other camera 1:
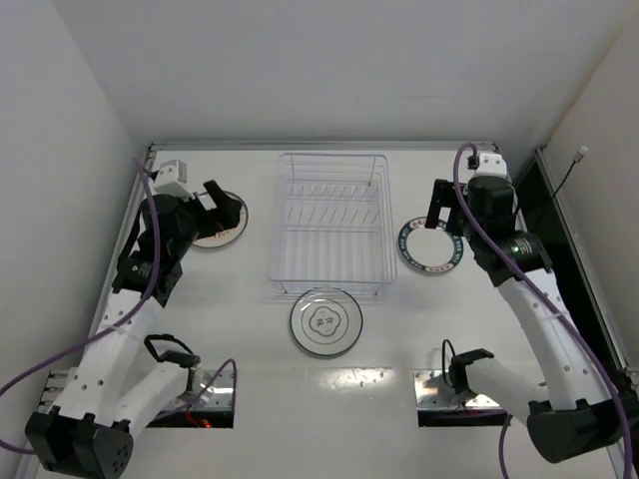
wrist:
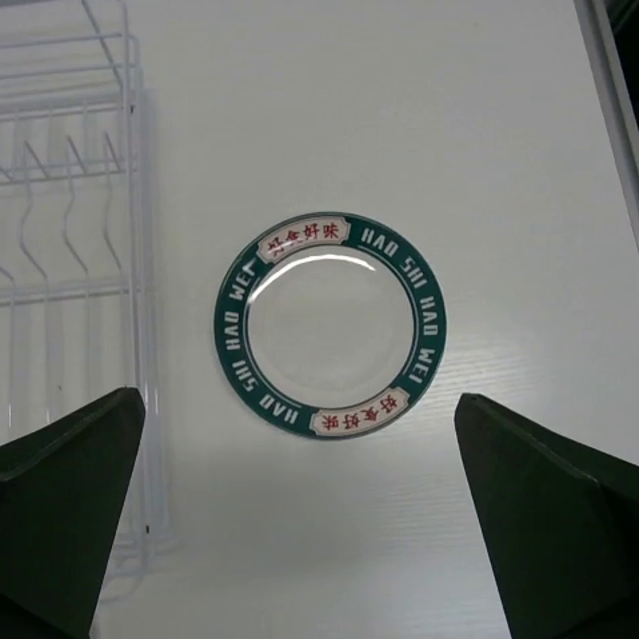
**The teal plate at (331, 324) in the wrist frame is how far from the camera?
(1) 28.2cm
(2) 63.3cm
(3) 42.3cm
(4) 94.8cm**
3

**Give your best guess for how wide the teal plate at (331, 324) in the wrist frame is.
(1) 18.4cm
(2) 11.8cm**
1

